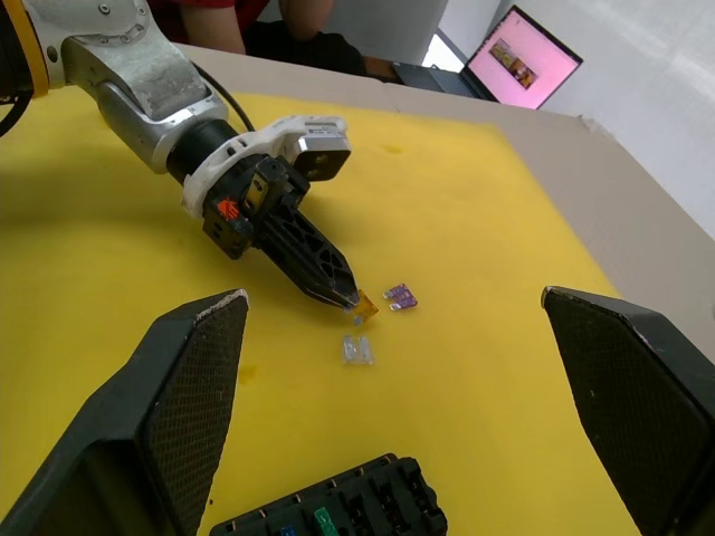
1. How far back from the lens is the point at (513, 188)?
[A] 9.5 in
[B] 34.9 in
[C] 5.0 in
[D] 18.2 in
[D]
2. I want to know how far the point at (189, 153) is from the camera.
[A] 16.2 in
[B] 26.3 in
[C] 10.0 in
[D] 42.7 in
[C]
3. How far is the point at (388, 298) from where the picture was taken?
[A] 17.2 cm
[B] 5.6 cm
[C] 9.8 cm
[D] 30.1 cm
[D]
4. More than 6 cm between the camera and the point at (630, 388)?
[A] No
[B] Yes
[B]
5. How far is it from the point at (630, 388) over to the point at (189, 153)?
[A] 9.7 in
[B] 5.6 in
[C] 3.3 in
[A]
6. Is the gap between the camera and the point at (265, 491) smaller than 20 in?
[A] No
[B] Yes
[B]
